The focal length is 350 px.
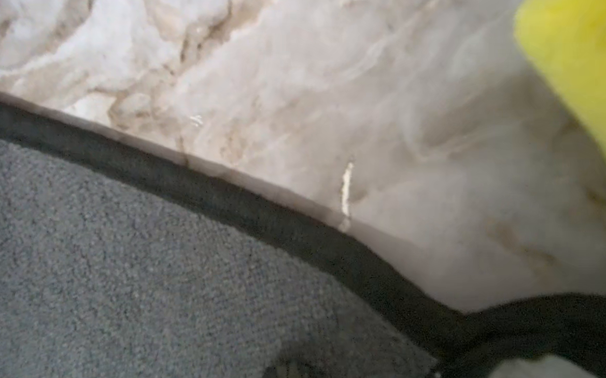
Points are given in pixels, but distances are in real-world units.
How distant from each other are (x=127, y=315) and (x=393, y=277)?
0.262ft

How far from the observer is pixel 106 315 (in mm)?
107

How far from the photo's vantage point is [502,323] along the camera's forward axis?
3.22 inches

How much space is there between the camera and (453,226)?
8.2 centimetres

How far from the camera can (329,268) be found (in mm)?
91

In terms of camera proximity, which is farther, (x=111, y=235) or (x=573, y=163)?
(x=111, y=235)

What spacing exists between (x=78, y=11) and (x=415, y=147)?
97 mm

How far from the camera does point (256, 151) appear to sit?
9.0 cm

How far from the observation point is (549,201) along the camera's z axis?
7.7cm

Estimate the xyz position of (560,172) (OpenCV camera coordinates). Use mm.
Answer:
(54, -3, 76)

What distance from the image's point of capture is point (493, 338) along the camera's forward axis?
3.25 inches

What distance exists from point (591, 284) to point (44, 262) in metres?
0.15

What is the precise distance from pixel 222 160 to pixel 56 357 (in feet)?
0.28

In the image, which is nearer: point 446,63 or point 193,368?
point 446,63

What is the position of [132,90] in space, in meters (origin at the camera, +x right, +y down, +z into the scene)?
(-0.048, -0.026, 0.095)

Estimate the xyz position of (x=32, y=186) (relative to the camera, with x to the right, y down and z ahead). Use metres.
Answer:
(-0.086, -0.001, 0.107)

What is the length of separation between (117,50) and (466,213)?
9.8cm

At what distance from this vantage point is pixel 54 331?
111 millimetres

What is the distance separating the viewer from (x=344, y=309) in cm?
9.2
